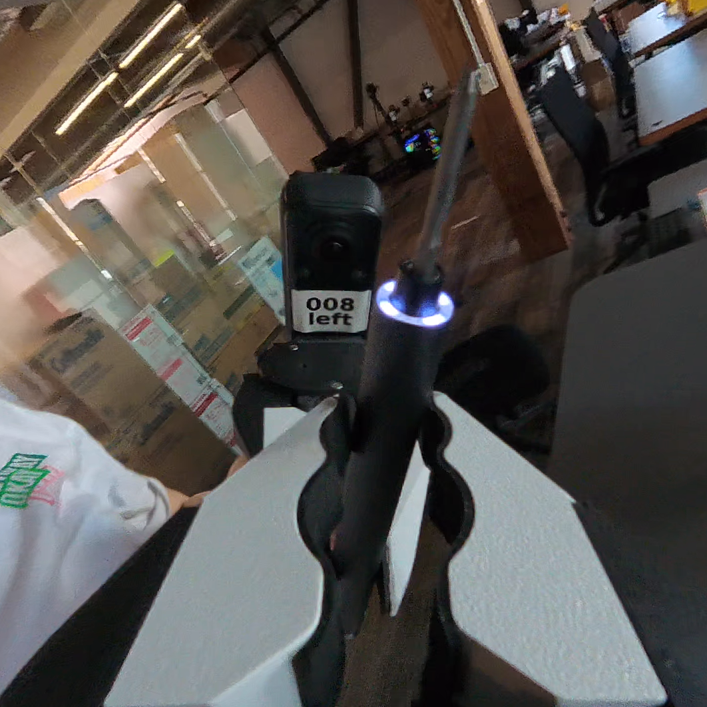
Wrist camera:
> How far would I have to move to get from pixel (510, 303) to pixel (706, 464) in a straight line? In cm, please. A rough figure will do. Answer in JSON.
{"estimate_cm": 320}
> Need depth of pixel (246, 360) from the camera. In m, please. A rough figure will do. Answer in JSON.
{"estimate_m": 3.12}
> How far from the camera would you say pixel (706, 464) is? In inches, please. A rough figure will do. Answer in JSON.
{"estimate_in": 9}
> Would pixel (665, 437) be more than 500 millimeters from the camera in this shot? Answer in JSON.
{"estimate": false}
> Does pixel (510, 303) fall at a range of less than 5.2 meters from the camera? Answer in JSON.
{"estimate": true}
